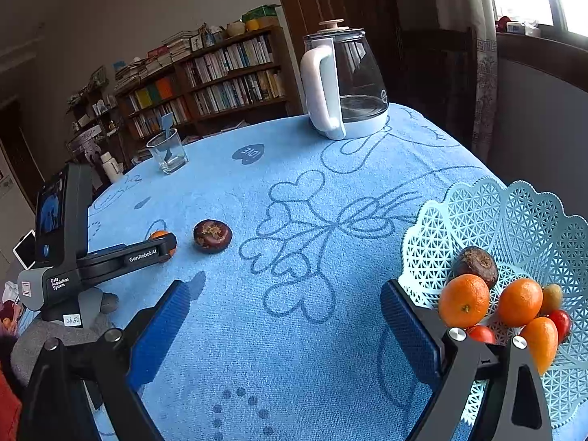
Ignore everything else; how wide is the dark brown fruit near 212,234? Measure in millimetres.
Answer:
43 millimetres
I want to know how far the orange near 464,295 is from the camera. Measure in millimetres.
Answer:
126 millimetres
Estimate the real-world distance between the dark brown fruit near 212,234 and the orange near 464,295. Measure in millimetres.
Answer:
242 millimetres
The dark brown fruit near 212,234 — depth? Measure in millimetres.
Answer:
263 millimetres
